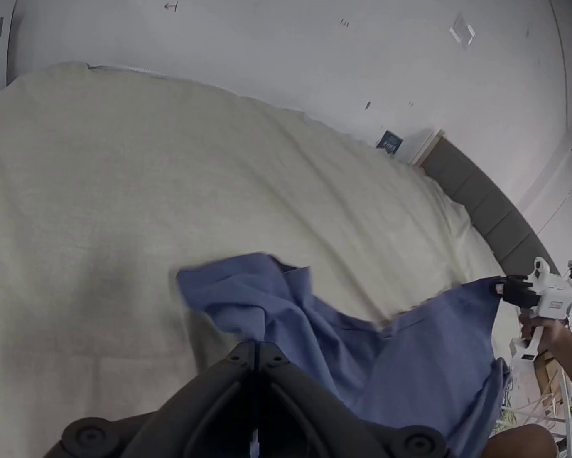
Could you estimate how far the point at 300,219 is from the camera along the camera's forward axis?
12.64 inches

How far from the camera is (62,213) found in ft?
0.509

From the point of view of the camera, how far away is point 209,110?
1.566ft

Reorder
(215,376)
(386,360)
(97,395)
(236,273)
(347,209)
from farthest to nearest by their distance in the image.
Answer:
1. (347,209)
2. (386,360)
3. (236,273)
4. (97,395)
5. (215,376)

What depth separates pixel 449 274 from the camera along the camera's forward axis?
48.7 centimetres

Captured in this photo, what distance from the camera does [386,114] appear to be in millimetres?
1137

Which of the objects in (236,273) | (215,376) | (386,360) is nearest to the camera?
(215,376)

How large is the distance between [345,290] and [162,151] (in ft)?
0.993

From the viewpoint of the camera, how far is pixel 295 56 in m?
0.801

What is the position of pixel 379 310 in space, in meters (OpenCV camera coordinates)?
(0.122, 0.102, 0.276)

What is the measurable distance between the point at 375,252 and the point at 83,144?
460 millimetres

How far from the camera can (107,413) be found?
0.087 m

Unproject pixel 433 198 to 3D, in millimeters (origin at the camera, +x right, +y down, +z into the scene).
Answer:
(681, -150, 955)

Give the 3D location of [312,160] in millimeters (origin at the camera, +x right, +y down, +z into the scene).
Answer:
(59, -150, 507)

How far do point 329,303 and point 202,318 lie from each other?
0.136 m

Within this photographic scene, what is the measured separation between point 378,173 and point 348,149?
134 mm

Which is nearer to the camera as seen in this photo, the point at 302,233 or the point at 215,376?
the point at 215,376

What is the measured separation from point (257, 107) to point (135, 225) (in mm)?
610

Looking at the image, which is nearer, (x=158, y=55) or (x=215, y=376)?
(x=215, y=376)

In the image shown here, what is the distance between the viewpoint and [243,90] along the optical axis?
33.37 inches

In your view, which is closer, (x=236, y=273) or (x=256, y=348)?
(x=256, y=348)

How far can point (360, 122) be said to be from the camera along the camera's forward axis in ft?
3.732

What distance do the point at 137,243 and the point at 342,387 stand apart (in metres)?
0.230
